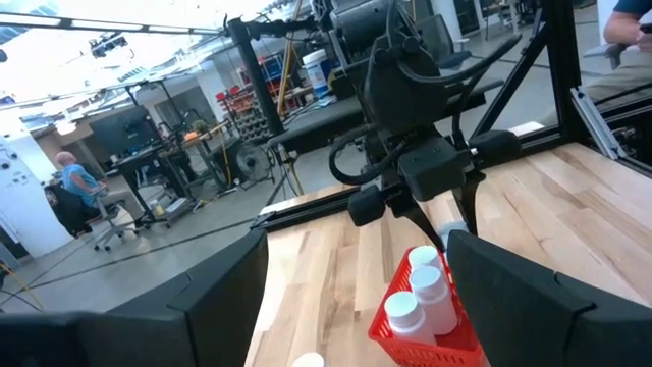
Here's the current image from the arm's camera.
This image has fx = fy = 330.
(1) In top-left-origin pixel coordinates, is the y of the bottle near [411, 327] minus the y of the white cap near [424, 254] positive or negative?
Solution: Positive.
(2) To extend this photo's scene beyond the gripper, continuing away from the bottle near [411, 327], should I add canvas on the left or right edge?
Solution: Left.
(3) To line up the gripper with the bottle near [411, 327], which way, left or right, should the gripper be moved in the camera's view?
Solution: Right.
